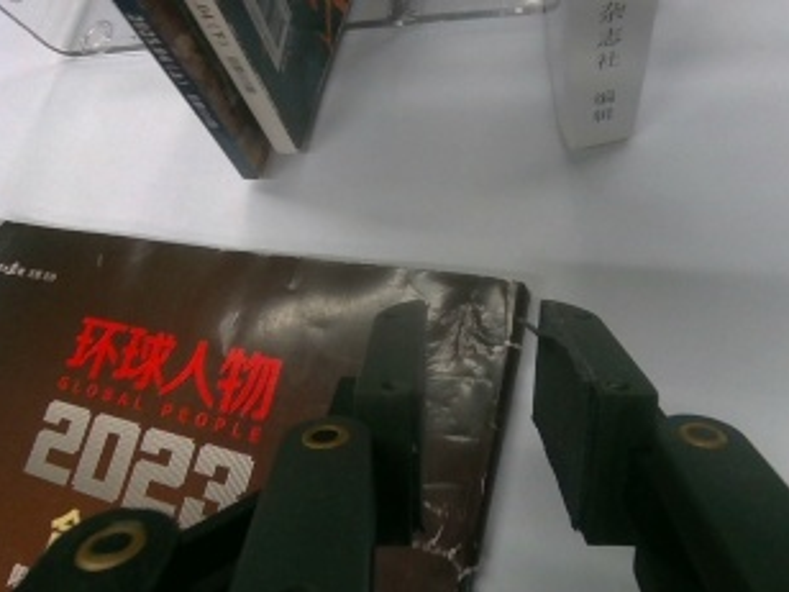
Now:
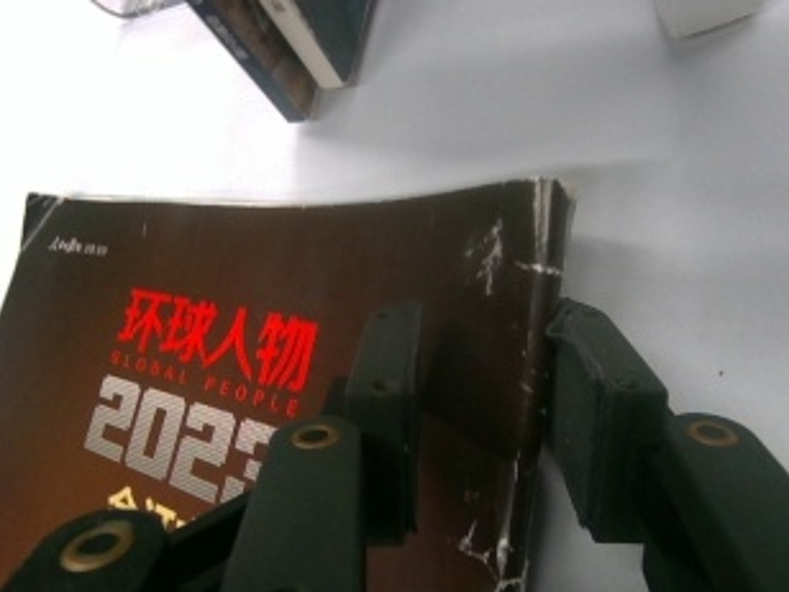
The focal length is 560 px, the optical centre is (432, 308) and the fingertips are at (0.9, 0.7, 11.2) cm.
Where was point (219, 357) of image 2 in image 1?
[177, 386]
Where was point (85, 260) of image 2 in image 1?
[29, 284]
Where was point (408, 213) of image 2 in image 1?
[373, 271]
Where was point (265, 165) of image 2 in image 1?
[217, 215]
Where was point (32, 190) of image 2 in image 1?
out of view
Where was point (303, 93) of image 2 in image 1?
[259, 155]
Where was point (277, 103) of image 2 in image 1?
[236, 164]
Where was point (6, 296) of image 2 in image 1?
out of view
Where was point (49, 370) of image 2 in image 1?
out of view
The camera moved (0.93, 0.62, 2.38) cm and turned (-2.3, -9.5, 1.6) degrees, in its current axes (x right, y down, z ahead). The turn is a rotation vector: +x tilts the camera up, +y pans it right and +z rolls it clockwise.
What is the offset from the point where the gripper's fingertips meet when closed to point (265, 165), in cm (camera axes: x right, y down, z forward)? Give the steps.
Match in image 1: (217, 215)
Lens distortion: small
Without the rotation = (217, 215) rotated by (2.3, 9.5, -1.6) degrees = (314, 201)
Parallax in x = 314 - 265 = 49 px
Pixels from centre = 314 - 432 = -118 px
Depth = (focal length * move right - pixels from centre * move ahead) / parallax = (560 * 0.93 - (-118) * 2.38) / 49 = (520.8 - (-280.84)) / 49 = 801.64 / 49 = 16.4 cm
Right of the camera = (x - centre x) * depth / focal length = (265 - 432) * 16.4 / 560 = -4.9 cm
Down from the camera = (y - centre y) * depth / focal length = (165 - 308) * 16.4 / 560 = -4.2 cm
From the fingertips = (right, down, depth) - fingertips = (-4.9, -4.2, 16.4) - (0.9, 0.7, 11.2) = (-5.8, -4.9, 5.2) cm
Between the fingers? no
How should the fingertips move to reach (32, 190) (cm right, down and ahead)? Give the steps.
Match in image 1: out of view, so can't triangulate
Depth ~ 22.6 cm
Right of the camera ~ -16.4 cm
Down from the camera ~ -4.8 cm
From the fingertips = (right, down, depth) - fingertips = (-16.4, -4.8, 22.6) - (0.9, 0.7, 11.2) = (-17.3, -5.5, 11.4) cm
Between the fingers? no
